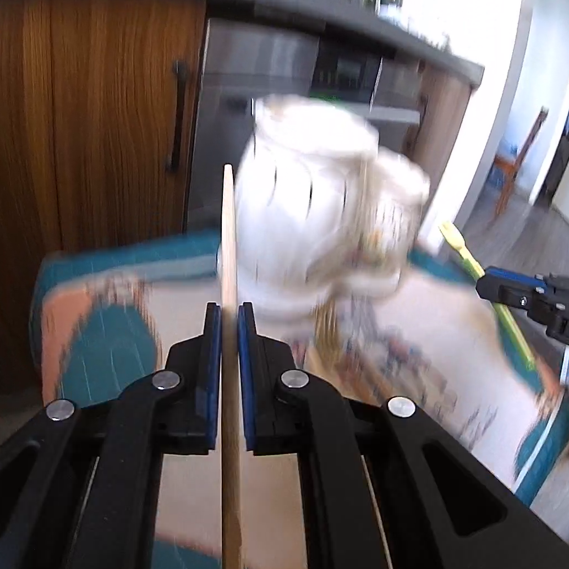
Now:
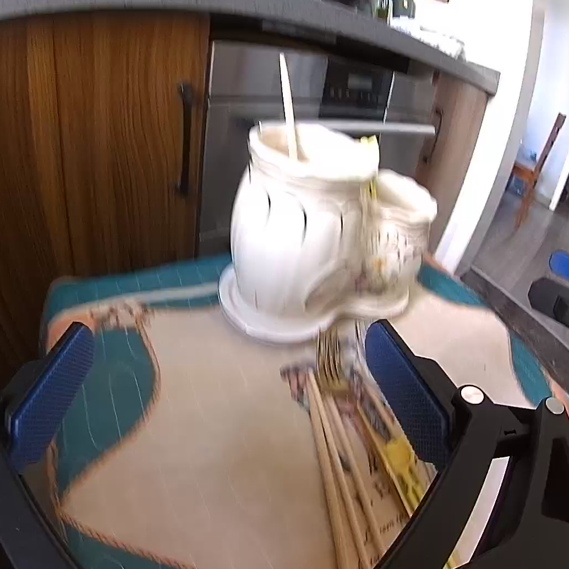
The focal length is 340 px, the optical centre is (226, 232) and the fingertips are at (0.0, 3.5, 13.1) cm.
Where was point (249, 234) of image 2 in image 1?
[252, 208]
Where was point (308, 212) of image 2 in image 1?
[314, 185]
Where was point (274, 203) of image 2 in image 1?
[280, 177]
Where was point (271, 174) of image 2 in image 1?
[276, 148]
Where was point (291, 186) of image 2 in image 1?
[299, 160]
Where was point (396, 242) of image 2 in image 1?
[392, 215]
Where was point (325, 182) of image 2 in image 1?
[332, 156]
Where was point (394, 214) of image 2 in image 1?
[392, 188]
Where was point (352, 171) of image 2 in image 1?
[355, 146]
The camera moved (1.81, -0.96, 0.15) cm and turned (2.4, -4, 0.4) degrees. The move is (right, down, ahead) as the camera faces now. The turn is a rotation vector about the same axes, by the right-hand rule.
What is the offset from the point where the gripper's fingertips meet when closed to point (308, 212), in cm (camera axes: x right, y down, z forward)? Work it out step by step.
Match in image 1: (314, 185)
Lens distortion: small
Without the rotation = (314, 185) rotated by (-2.4, 4, -0.4) degrees = (339, 198)
Shift in x = 339 - 308 = 31 px
Pixels from centre = 339 - 226 = 113 px
Depth = (focal length * move right - pixels from centre * move ahead) / shift = (340 * 1.81 - 113 * 0.15) / 31 = (615.4 - 16.95) / 31 = 598.45 / 31 = 19.3 cm
Right of the camera: about 4.8 cm
Down from the camera: about -1.2 cm
From the fingertips = (right, down, depth) - fingertips = (4.8, -1.2, 19.3) - (0.0, 3.5, 13.1) = (4.8, -4.7, 6.2) cm
Would the fingertips close on that exact spot? no
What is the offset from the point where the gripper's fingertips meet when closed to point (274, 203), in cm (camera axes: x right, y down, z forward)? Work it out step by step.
Match in image 1: (280, 177)
Lens distortion: small
Without the rotation = (280, 177) rotated by (-2.4, 4, -0.4) degrees = (304, 190)
Shift in x = 304 - 274 = 30 px
Pixels from centre = 304 - 226 = 78 px
Depth = (focal length * move right - pixels from centre * move ahead) / shift = (340 * 1.81 - 78 * 0.15) / 30 = (615.4 - 11.7) / 30 = 603.7 / 30 = 20.1 cm
Right of the camera = (x - centre x) * depth / focal length = (274 - 226) * 20.1 / 340 = 2.8 cm
Down from the camera = (y - centre y) * depth / focal length = (203 - 232) * 20.1 / 340 = -1.7 cm
From the fingertips = (right, down, depth) - fingertips = (2.8, -1.7, 20.1) - (0.0, 3.5, 13.1) = (2.8, -5.2, 7.0) cm
Would the fingertips close on that exact spot? no
